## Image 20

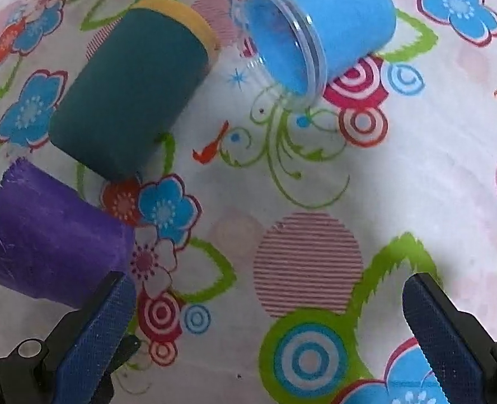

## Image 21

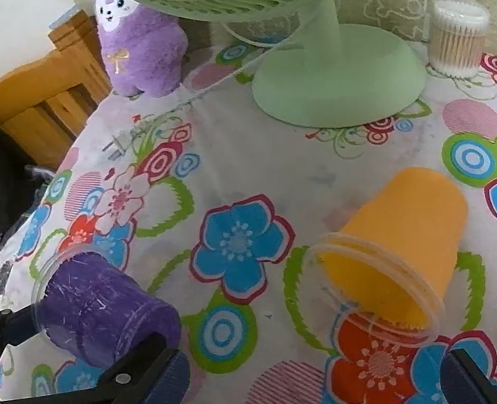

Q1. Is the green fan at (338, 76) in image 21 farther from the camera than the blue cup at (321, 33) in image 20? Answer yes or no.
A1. yes

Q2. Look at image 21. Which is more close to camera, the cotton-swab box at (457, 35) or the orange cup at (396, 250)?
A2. the orange cup

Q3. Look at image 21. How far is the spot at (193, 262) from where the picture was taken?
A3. 23.9 cm

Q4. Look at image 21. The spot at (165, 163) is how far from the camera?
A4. 31.4 cm

